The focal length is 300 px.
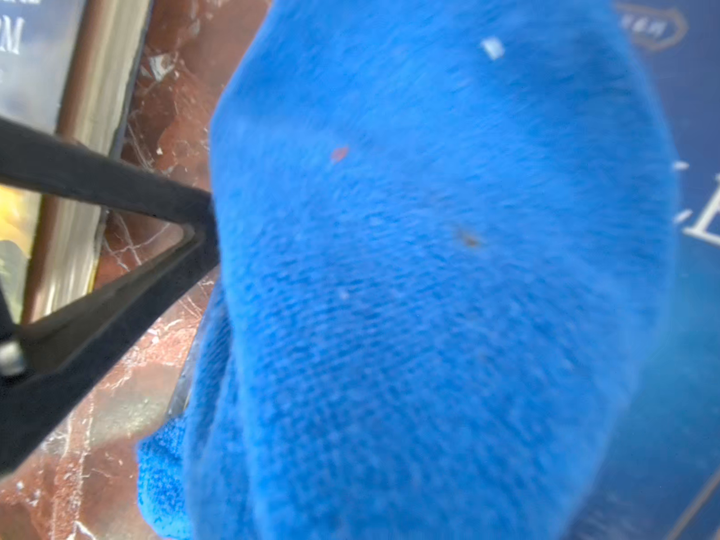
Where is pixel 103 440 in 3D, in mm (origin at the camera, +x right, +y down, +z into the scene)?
(-118, 73, 129)

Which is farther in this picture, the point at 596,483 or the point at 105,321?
the point at 596,483

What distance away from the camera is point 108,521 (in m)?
0.131

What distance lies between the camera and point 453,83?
0.077 metres

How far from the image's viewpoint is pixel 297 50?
8.4 cm

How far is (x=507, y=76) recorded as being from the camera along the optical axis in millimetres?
77

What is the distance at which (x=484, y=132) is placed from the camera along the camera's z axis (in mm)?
76

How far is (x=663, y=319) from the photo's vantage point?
3.19 inches

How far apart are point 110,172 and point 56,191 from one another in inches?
0.43

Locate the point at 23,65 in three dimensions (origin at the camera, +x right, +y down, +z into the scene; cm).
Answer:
(-13.5, -7.6, 11.0)

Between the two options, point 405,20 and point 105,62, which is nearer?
point 405,20

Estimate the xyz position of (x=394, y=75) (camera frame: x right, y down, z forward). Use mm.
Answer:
(9, -46, 78)

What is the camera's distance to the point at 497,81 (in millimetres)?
77

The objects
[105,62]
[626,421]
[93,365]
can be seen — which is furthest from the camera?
[105,62]

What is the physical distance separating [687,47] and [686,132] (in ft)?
0.063

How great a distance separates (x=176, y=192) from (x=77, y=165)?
22 mm

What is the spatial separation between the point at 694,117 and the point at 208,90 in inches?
5.66

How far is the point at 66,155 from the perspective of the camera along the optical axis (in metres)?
0.059

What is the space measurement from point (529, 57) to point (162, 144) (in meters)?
0.127

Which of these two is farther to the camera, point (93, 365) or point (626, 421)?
point (626, 421)

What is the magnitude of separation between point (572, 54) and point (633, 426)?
8.9 centimetres

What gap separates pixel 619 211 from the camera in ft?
0.252

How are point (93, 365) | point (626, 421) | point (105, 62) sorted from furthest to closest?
point (105, 62) > point (626, 421) > point (93, 365)
